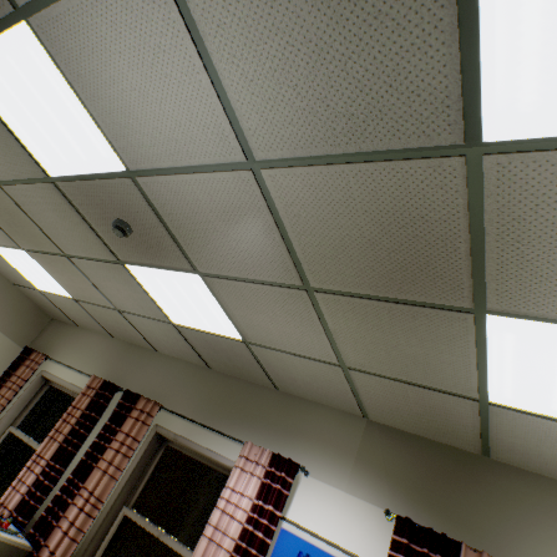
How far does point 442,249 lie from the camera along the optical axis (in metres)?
1.97

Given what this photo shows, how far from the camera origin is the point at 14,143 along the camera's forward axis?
286 centimetres

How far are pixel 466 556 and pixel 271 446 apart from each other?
1.82m

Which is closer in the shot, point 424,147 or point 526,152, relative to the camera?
point 526,152

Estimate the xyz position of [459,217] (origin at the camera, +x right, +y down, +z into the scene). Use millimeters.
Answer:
(771, -270, 1788)

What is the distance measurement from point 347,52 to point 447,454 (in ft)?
11.3

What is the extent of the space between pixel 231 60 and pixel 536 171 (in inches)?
49.0

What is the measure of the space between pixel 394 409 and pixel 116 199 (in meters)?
2.89

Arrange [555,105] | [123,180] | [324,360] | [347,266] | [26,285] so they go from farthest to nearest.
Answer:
[26,285] > [324,360] > [123,180] > [347,266] > [555,105]

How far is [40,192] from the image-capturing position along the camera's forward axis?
10.9 feet

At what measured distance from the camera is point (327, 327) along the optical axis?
3037 mm

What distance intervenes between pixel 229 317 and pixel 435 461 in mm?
2164

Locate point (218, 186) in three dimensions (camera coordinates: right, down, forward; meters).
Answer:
(-0.36, -0.54, 2.27)

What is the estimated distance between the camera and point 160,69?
1.79 metres

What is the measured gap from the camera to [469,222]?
1.80 m

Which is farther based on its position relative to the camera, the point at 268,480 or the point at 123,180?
the point at 268,480

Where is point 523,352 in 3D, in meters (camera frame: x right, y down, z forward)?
(1.31, 0.39, 2.31)

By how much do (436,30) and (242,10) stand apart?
2.27 ft

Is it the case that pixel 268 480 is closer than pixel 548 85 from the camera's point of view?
No

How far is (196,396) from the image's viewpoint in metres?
4.91

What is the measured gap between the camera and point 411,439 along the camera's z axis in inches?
151

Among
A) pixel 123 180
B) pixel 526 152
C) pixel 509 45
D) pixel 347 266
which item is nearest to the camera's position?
pixel 509 45

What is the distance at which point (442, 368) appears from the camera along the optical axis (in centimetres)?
278
